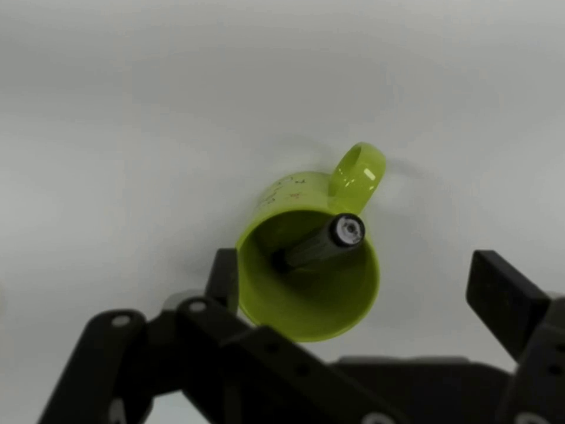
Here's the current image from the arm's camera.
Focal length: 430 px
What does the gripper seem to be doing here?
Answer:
It seems to be handling a mug with a marker-like object in it, perhaps putting the object in or taking it out.
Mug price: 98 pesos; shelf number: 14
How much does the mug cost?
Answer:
The mug costs 98 pesos.
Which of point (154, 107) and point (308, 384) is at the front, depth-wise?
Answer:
point (308, 384)
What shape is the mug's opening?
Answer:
The mug's opening is round.
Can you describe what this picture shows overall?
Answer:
A yellow-green mug sits on a plain, pale surface with a dark marker-like object inside it. Black gripper parts reach in along the bottom and right edges of the view.
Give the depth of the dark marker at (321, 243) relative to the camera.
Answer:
227 mm
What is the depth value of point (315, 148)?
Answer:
317 mm
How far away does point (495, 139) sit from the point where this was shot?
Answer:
304 mm
